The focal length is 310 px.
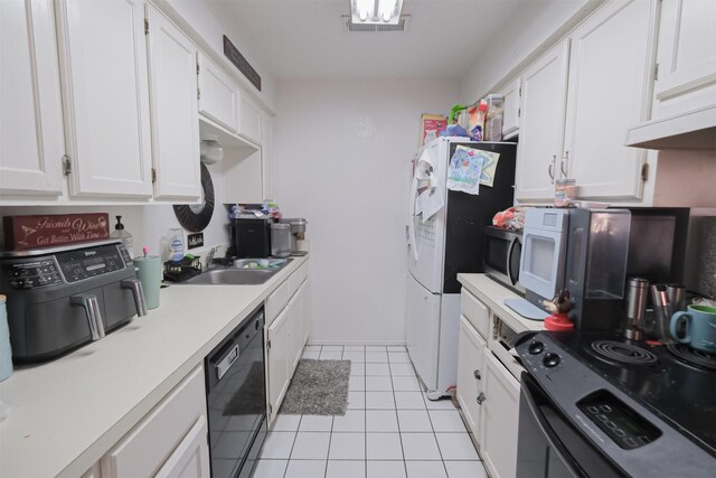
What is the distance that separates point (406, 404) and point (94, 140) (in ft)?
7.23

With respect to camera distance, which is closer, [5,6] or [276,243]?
[5,6]

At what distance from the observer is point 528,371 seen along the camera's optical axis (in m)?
0.95

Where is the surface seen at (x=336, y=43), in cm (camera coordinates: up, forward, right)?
(139, 223, -16)

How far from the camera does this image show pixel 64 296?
851mm

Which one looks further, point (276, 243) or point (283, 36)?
point (276, 243)

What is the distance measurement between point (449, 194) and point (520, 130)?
55 cm

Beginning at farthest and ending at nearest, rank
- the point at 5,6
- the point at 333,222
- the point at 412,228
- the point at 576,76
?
the point at 333,222, the point at 412,228, the point at 576,76, the point at 5,6

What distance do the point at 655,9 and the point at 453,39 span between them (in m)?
1.33

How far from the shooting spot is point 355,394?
2271 mm

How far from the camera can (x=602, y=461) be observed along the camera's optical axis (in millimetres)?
635

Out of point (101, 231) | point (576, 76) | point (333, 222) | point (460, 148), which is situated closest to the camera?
point (101, 231)

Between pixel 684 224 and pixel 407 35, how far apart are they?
1.86m

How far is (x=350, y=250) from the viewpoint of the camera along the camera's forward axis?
3.02 m

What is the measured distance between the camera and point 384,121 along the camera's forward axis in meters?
2.89

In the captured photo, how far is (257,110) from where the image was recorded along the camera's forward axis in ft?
7.96

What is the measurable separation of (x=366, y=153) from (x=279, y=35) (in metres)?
1.17

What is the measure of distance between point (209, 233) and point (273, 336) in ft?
3.30

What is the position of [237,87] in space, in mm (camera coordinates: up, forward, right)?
(982, 2035, -782)

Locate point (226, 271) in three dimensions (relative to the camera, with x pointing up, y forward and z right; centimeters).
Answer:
(-22, 210, -88)

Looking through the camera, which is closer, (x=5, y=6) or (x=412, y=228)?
(x=5, y=6)

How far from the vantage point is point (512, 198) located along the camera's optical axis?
2057 millimetres

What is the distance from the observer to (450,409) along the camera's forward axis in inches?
83.9
